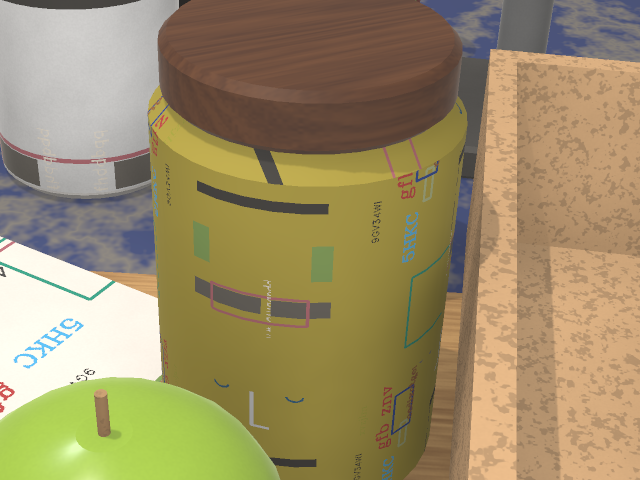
the spot at (9, 36) depth (from camera) (centimetres): 39.2
depth gap the spot at (378, 434) vs the jar seen at (308, 221) (centimetres): 4.2
the spot at (356, 297) depth (centimetres): 24.9
dist the spot at (356, 297) to the spot at (183, 449) (centimetres): 5.7
depth at the spot at (183, 449) (centimetres): 21.4
